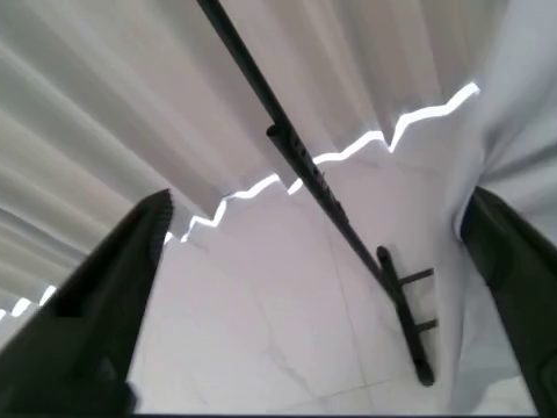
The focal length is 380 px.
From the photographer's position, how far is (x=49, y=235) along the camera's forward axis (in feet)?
4.93

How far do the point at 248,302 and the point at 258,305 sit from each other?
44 mm

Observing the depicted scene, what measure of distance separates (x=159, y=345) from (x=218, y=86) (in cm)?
96.1

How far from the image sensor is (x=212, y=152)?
139.6cm

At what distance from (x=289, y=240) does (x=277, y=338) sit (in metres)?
0.36

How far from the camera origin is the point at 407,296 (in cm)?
106.1

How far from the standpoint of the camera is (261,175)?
1.51 metres

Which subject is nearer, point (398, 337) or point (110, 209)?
point (398, 337)

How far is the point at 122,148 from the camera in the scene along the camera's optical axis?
1.30 metres

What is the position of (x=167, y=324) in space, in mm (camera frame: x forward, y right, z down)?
(1436, -426, 446)

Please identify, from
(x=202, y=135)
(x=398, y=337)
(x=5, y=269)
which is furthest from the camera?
(x=5, y=269)

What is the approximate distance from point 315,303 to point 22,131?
3.539ft

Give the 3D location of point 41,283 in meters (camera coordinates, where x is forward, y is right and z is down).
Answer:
(1.790, -1.143, 0.362)

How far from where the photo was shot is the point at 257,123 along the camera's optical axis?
1327mm

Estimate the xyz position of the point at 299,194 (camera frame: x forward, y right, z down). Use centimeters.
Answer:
(149.2, 8.6, -5.6)

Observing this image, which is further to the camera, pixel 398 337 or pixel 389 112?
pixel 389 112

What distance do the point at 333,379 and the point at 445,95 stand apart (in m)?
1.06

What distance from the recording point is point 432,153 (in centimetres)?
130.0

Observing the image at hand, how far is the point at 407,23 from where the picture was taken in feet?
3.75

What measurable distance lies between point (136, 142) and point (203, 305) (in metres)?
0.64

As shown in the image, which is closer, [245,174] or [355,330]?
[355,330]

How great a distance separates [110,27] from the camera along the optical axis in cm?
102.3

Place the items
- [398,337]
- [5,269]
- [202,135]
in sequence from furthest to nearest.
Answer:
1. [5,269]
2. [202,135]
3. [398,337]
